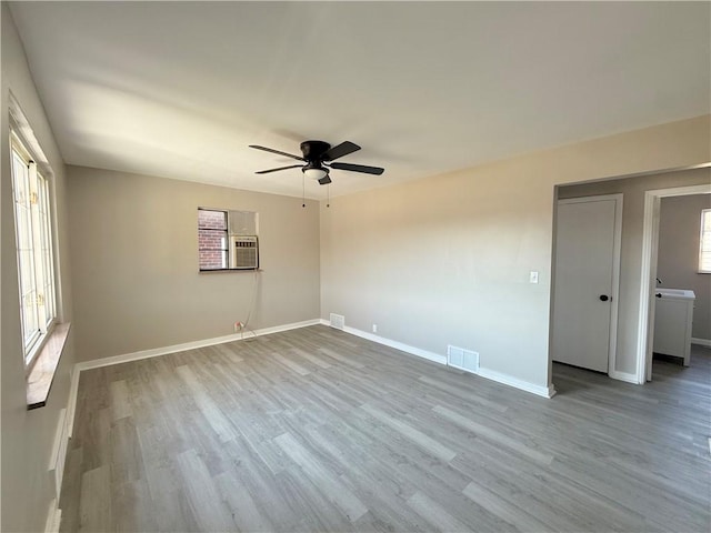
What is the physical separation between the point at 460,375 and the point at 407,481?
1871mm

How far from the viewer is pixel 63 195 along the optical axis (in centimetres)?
321

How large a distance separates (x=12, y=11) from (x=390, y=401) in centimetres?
347

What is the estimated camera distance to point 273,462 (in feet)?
7.02

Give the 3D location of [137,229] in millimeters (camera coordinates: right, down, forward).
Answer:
(-2917, -497, 4039)

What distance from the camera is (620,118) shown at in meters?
2.30

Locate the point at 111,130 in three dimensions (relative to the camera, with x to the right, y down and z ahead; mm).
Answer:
(-2078, -1160, 2576)

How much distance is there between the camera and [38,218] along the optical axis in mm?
2277

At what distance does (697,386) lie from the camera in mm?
3238

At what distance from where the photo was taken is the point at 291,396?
3.09 metres

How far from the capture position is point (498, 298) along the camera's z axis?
344 cm

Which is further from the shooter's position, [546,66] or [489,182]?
[489,182]

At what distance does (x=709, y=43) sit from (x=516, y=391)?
2.98m

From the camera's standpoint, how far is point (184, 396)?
10.1 ft

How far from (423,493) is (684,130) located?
3.28 meters

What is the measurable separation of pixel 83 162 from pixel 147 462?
3.41 meters

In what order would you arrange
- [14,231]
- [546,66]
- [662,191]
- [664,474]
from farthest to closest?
1. [662,191]
2. [664,474]
3. [546,66]
4. [14,231]

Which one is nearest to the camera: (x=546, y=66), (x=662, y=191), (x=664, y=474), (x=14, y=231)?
(x=14, y=231)

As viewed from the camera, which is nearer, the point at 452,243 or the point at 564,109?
the point at 564,109

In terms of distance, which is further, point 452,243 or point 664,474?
point 452,243

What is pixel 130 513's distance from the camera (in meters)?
1.72

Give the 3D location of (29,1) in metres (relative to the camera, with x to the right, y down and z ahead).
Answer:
(-1.34, -1.09, 1.24)

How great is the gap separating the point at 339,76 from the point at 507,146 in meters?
1.95
